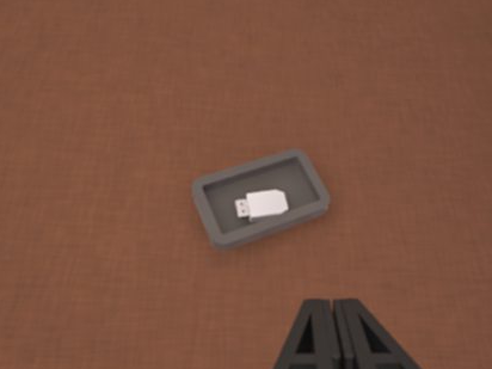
The spot at <203, 75> is to the right of the end effector, true?
A. Yes
B. No
B

The tray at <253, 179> is to the right of the end effector, true?
A. Yes
B. No
B

The plug is to the right of the end effector, true?
A. Yes
B. No
B

The spot at <65, 120> is to the right of the end effector, true?
A. No
B. Yes
A

